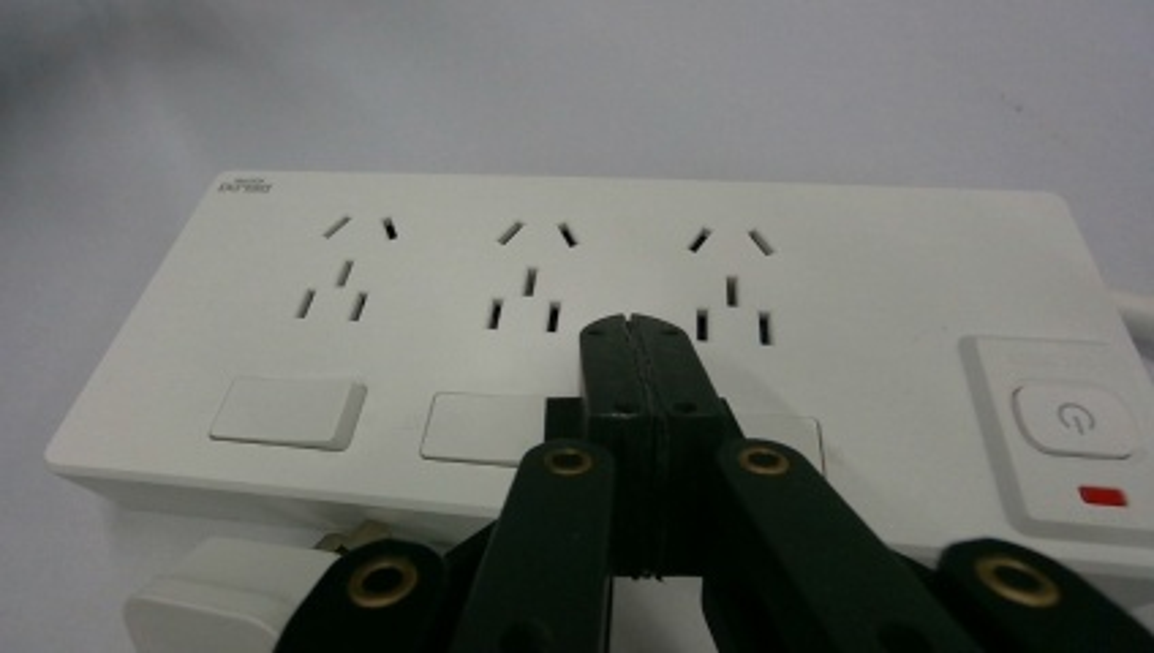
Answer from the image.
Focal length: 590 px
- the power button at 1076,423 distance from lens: 102 mm
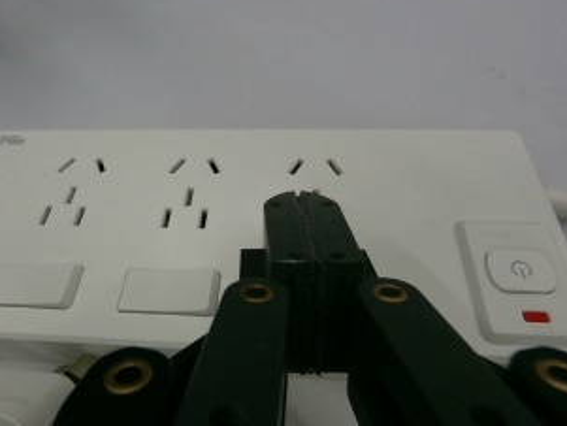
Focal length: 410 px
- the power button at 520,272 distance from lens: 115 mm
